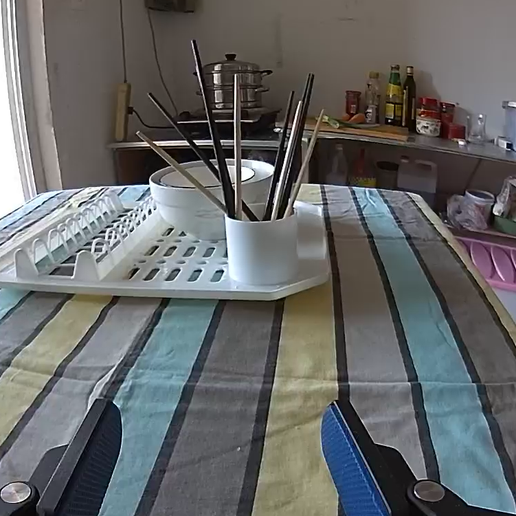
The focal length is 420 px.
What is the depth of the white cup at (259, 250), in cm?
37.8
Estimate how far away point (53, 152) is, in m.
1.310
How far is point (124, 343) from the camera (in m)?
0.330
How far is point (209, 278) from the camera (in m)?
0.406
